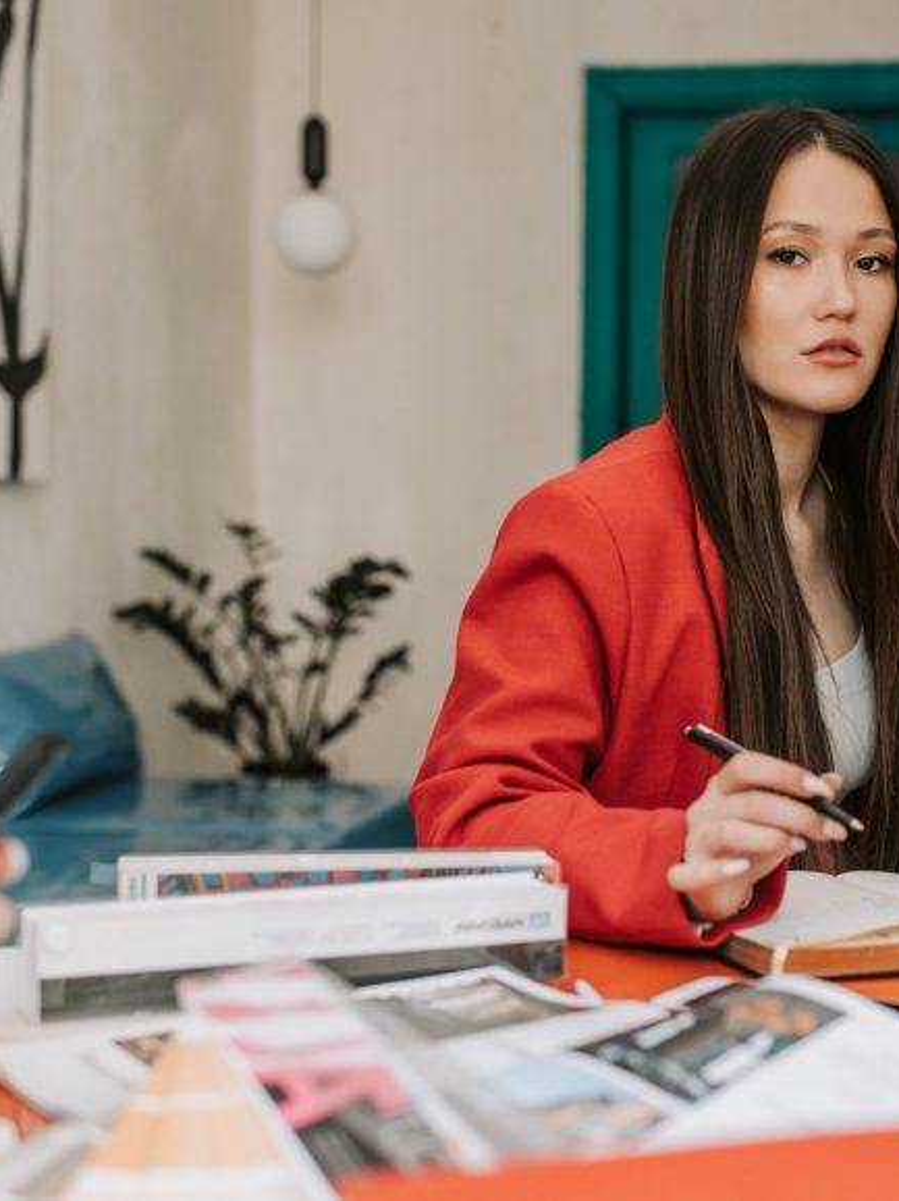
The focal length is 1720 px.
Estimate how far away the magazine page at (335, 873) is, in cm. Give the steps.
Edges: (113, 878), (557, 867)
Real size ≈ 25.7 cm
Apparent size = √((557 - 113)² + (878 - 867)²) = 444 px
Depth = focal length × real size / apparent size = 1720 × 25.7 / 444 = 99.6 cm
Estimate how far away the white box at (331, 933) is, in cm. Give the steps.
Edges: (24, 968), (566, 920)
Real size ≈ 28.4 cm
Apparent size = √((566 - 24)² + (968 - 920)²) = 544 px
Depth = focal length × real size / apparent size = 1720 × 28.4 / 544 = 89.8 cm
